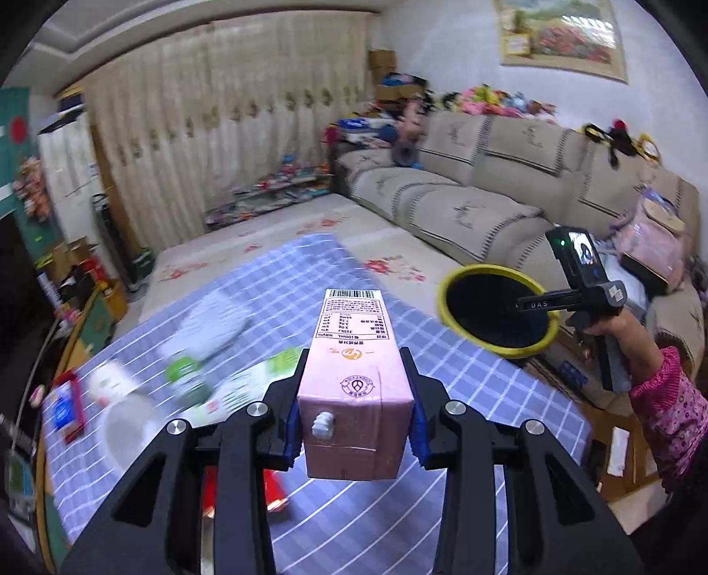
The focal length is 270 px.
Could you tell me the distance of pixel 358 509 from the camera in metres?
0.179

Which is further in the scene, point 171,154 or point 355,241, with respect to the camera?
point 171,154

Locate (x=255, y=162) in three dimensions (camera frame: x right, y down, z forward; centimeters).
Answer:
(-99.1, -133.2, 244.0)

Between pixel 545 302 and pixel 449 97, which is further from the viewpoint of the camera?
pixel 449 97

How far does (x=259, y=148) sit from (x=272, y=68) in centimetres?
87.6

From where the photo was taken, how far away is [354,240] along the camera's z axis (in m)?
1.667

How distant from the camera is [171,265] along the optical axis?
1.825m

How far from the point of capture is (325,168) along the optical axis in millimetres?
2607

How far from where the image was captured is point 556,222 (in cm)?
116.0

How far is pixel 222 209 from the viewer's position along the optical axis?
91.62 inches

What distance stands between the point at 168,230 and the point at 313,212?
1.551 m

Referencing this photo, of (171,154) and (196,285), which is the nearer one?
(196,285)

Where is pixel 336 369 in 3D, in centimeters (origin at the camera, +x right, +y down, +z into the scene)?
(-0.5, 2.8, 9.6)

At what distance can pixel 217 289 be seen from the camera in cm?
40.4

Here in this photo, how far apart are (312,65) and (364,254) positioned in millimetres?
2190

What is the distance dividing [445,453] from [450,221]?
1362 millimetres

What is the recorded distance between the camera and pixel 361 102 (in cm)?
246.7

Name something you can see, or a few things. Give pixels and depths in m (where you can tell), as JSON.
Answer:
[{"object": "green-and-white bottle", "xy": [190, 376], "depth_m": 0.252}, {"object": "yellow-rimmed bin", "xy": [498, 310], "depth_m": 0.530}, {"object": "counter", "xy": [443, 363], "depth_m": 0.297}, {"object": "pink carton", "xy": [354, 376], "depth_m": 0.093}, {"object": "red-edged packet", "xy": [67, 409]}, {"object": "blurred white cup", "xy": [115, 385]}]
